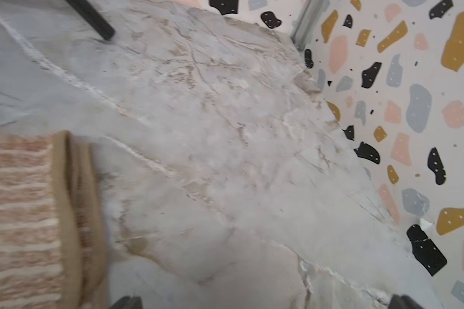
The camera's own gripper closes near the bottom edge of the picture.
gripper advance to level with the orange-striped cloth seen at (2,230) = 1.9 in
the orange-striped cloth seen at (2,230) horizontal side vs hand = left
